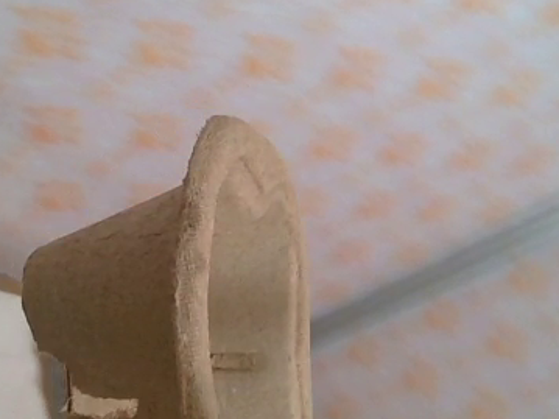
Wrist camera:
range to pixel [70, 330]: 11.2 centimeters
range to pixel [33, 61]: 48.3 centimeters
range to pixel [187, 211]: 8.7 centimeters
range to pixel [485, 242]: 90.2 centimeters
